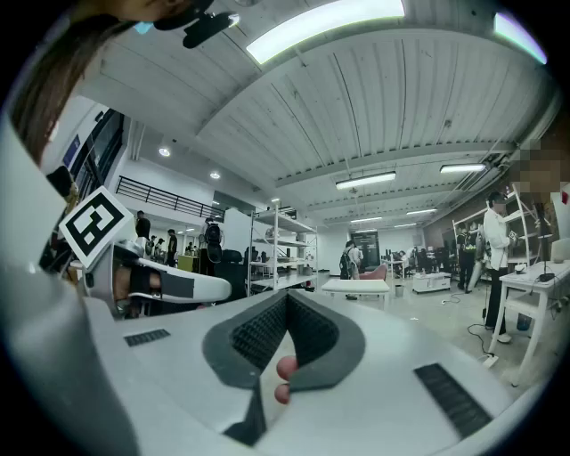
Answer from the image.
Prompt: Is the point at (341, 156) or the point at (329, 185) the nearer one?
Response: the point at (341, 156)

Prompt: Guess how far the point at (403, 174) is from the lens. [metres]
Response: 2.52 metres

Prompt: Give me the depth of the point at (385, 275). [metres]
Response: 3.04 metres

